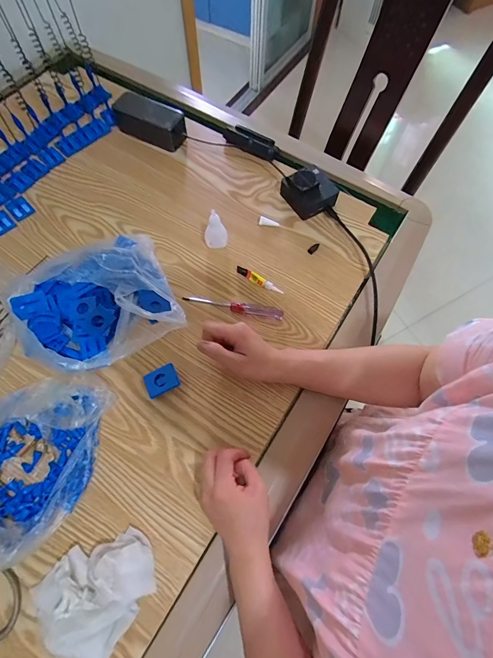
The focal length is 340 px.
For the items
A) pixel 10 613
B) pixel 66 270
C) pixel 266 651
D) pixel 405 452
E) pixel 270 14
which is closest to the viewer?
pixel 405 452

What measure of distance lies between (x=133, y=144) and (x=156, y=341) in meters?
0.42

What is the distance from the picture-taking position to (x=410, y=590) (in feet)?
0.76

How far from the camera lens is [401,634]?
0.714 feet

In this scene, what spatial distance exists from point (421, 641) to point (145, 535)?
296mm

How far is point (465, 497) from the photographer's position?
231mm

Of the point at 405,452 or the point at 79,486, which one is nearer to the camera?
the point at 405,452

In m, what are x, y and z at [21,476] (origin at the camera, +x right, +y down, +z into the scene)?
(-0.277, 0.181, 0.415)

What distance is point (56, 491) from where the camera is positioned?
390 millimetres

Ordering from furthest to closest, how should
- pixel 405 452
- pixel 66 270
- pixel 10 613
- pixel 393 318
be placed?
1. pixel 393 318
2. pixel 66 270
3. pixel 10 613
4. pixel 405 452

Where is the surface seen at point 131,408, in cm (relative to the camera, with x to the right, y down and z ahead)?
(-15.4, 10.6, 45.1)

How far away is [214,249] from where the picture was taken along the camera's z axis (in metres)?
0.55

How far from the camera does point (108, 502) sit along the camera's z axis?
1.338 feet

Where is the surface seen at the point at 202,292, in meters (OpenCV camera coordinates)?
(-0.069, -0.058, 0.527)

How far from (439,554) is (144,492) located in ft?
1.04

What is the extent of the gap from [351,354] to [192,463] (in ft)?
0.82

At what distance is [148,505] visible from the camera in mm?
405

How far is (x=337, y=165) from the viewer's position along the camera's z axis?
0.65m

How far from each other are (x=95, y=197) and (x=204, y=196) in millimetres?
192

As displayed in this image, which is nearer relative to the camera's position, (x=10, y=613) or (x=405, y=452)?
(x=405, y=452)

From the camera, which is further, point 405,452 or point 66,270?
point 66,270

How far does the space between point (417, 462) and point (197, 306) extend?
1.144 feet

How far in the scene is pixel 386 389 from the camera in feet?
1.42
